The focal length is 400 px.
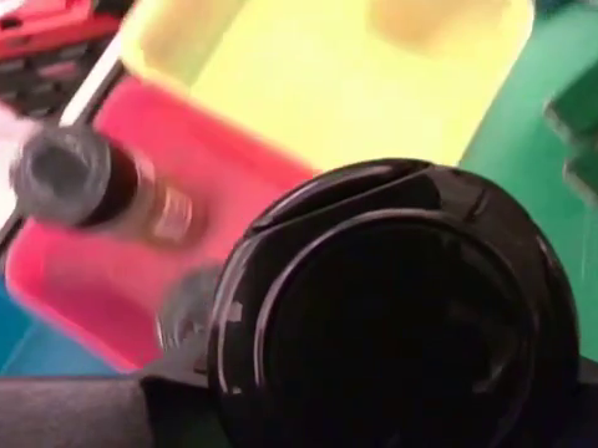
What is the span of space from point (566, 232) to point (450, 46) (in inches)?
5.26

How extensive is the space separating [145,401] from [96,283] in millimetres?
246

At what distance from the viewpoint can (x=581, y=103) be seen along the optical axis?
0.221m

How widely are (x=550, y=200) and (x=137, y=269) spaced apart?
0.263 m

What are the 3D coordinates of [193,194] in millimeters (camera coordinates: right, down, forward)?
(-66, -18, 255)

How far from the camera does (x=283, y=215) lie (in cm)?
6.6

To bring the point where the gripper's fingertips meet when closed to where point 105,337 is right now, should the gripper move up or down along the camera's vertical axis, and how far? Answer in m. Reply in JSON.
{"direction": "down", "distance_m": 0.036}

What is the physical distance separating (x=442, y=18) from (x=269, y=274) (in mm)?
233

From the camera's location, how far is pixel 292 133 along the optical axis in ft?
0.870

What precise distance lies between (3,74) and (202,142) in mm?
1074

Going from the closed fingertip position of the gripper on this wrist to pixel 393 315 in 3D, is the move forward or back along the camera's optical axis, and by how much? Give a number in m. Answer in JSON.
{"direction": "back", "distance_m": 0.050}

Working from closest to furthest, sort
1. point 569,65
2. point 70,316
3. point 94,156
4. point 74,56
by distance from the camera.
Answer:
point 94,156, point 70,316, point 569,65, point 74,56

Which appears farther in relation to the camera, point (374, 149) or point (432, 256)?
point (374, 149)

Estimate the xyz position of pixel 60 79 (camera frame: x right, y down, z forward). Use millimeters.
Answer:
(-628, -382, 1068)

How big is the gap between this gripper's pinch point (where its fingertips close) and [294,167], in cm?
10.7

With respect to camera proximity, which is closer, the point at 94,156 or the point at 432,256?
the point at 432,256

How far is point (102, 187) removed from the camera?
16.2cm

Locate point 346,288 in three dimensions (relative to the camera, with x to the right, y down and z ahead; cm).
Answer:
(0.7, 1.0, 6.1)

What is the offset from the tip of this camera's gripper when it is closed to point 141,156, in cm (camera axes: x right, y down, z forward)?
(-8.7, -5.3, 8.5)

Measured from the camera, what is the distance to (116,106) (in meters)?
0.212

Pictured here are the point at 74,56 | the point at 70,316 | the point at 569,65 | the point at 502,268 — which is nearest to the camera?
the point at 502,268

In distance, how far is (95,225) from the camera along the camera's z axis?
6.81 inches

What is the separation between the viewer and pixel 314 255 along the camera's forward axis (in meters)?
0.062

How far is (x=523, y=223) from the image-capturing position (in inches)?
2.47

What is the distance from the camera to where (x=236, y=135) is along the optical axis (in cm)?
20.9

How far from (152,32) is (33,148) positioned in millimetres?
106

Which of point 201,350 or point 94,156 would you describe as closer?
point 201,350
